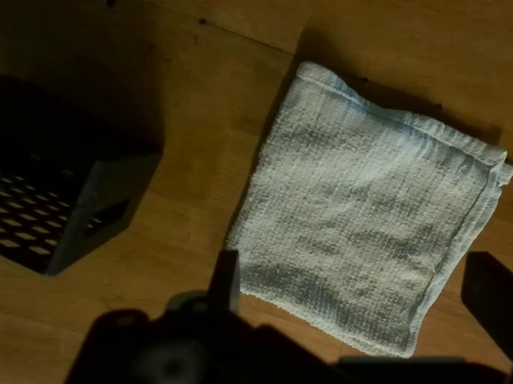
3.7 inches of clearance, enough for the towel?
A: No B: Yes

A

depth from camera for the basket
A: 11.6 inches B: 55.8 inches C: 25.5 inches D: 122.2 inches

A

